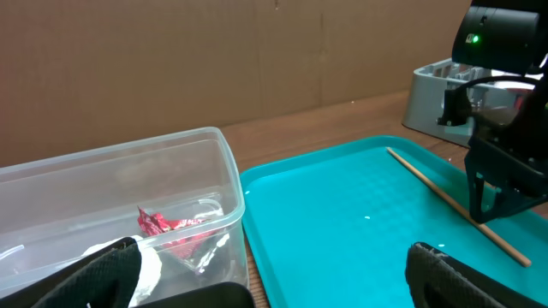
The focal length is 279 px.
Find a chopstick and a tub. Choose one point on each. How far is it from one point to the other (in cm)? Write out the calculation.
Chopstick: pixel (485, 229), depth ≈ 30.3 cm
Tub: pixel (172, 188), depth ≈ 37.8 cm
Offset in the image plane ≈ 37.4 cm
Depth offset = 37.8 − 30.3 = 7.5 cm
Distance = √(offset in the image plane² + depth offset²) = √(37.4² + 7.5²) = 38.1 cm
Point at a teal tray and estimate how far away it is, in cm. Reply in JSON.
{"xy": [342, 223], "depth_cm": 33.5}
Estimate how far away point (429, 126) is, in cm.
50.6
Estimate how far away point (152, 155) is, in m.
0.346
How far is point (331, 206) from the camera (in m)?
0.362
